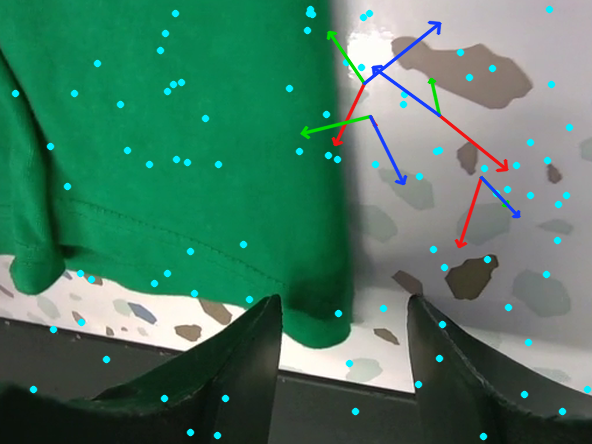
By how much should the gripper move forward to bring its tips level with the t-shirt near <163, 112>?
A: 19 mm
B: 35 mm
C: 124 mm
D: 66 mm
B
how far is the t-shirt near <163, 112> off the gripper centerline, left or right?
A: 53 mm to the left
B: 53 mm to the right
A
